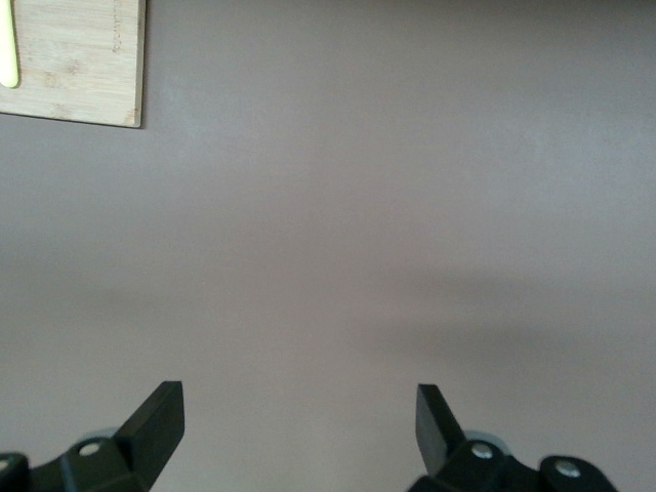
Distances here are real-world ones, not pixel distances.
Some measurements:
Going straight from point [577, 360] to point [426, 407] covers five hundred fifty-four millimetres.
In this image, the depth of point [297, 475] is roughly six hundred seven millimetres.
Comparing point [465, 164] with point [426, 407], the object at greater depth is point [465, 164].
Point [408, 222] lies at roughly five hundred forty millimetres from the camera.
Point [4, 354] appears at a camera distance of five hundred eighty-two millimetres.
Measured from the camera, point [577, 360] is five hundred sixty-seven millimetres away.
